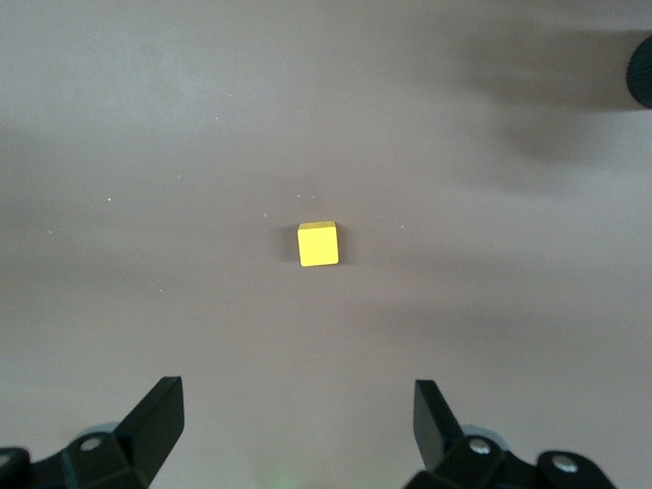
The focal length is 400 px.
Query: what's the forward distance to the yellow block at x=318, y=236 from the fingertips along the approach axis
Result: About 13.7 inches along the axis.
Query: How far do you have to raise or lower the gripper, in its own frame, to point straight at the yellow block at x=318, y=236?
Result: You'd move 1.2 inches up.
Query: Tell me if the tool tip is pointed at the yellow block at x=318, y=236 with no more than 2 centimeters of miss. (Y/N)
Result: N
